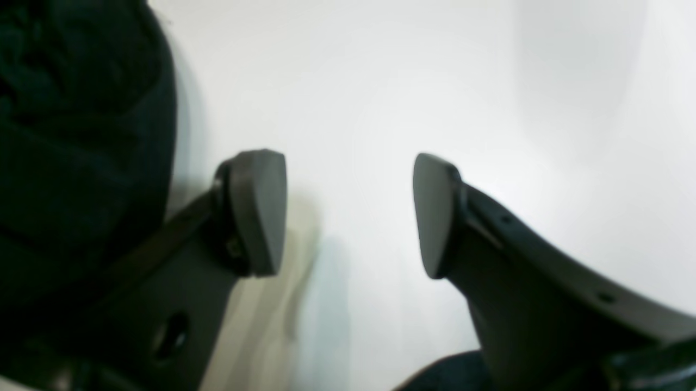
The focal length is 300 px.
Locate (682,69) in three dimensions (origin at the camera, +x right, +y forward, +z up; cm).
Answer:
(30.0, 26.1, 11.4)

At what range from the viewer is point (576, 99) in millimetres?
221

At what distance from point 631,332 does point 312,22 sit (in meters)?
0.199

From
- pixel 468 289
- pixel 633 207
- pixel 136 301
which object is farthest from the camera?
pixel 633 207

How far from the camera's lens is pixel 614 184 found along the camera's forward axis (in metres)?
0.215

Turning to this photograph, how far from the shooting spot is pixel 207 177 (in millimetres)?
149

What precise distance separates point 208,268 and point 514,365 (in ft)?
0.250

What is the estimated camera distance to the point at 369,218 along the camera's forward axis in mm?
166

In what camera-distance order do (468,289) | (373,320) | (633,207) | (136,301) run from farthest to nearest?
(633,207), (373,320), (468,289), (136,301)

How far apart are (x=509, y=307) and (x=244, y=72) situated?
16.6cm

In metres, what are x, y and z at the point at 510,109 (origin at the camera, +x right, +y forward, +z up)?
(0.111, 0.205, 0.060)

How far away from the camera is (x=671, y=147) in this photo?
23.7cm

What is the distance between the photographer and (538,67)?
0.717 feet

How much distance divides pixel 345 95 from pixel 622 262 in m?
0.220

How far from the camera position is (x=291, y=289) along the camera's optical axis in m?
0.149

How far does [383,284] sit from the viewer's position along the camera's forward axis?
16.0cm

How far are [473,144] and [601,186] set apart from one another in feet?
0.343

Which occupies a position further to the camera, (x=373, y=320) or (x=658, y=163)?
(x=658, y=163)

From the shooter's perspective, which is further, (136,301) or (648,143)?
(648,143)

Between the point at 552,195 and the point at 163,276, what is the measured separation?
223 mm

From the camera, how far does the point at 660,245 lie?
215mm

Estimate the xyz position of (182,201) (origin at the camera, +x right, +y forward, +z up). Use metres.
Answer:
(-0.080, 0.142, -0.003)
